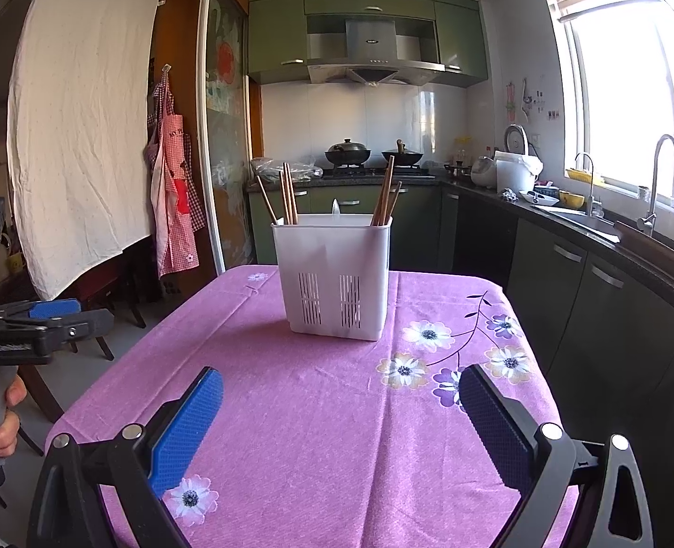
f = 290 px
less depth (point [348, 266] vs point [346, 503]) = point [346, 503]
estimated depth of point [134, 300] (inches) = 68.4
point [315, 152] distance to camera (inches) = 86.4
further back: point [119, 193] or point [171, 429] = point [119, 193]
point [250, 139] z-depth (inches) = 73.7
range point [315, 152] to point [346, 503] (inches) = 91.8
